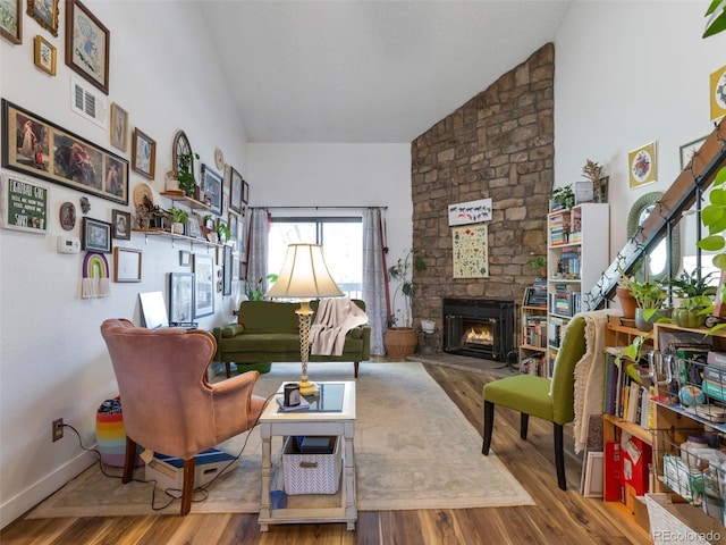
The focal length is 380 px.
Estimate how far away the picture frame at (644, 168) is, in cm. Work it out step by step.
Edge pixels: (641, 146), (644, 185)
Real span ≈ 32.6 cm
Apparent span = √((644 − 641)² + (185 − 146)²) = 39 px
Distance = focal length × real span ÷ apparent span = 380 × 32.6 ÷ 39 = 317.6 cm
